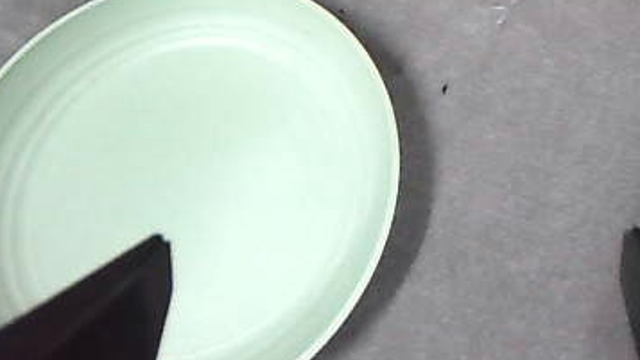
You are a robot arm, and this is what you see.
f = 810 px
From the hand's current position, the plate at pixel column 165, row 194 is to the left.
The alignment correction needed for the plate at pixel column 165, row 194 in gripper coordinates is 4 inches left and 4 inches down.
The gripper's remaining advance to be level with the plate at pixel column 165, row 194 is 8 inches.
